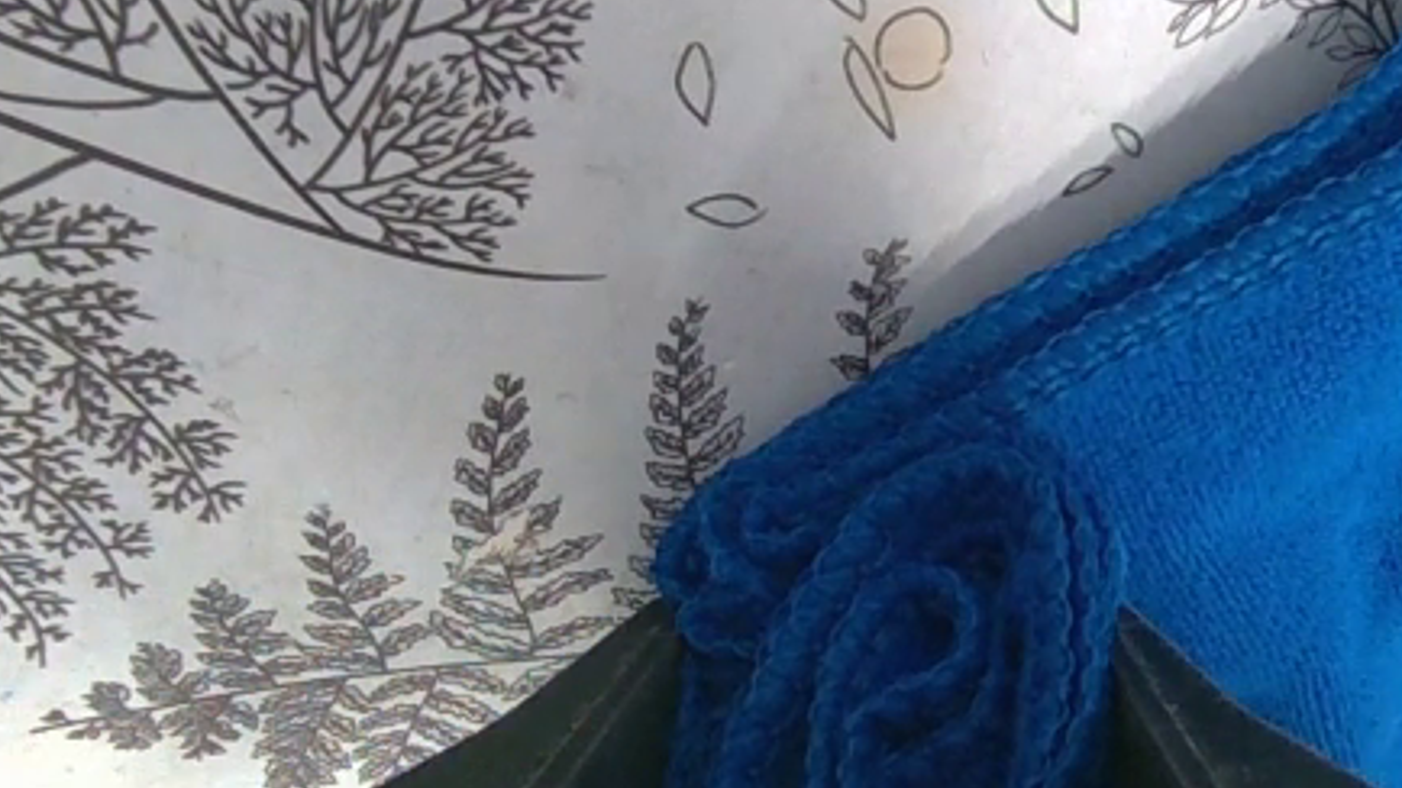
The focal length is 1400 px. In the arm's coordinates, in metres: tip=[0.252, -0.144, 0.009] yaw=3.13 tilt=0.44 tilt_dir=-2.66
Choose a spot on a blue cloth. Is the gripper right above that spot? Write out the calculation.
Blue cloth: at (1316, 424)
Going straight down, the gripper lands at: (883, 628)
Error right in the image ≈ 0.048 m
Error up in the image ≈ 0.018 m
Image right, in the arm's axes = (cos(yaw), sin(yaw)) = (cos(3.13), sin(3.13)) = (-1.000, 0.012)
Image up, in the arm's axes = (-sin(yaw), cos(yaw)) = (-0.012, -1.000)
Move = error right × image right + error up × image up = 0.048 × (-1.000, 0.012) + 0.018 × (-0.012, -1.000) = (-0.048, -0.017) m
Target = tip + move = (0.252, -0.144) + (-0.048, -0.017) = (0.204, -0.161) m
Length of the move = √((-0.048)² + (-0.017)²) = 0.051 m
Lined up (within 0.02 m)? 0.051 ≥ 0.02, so no
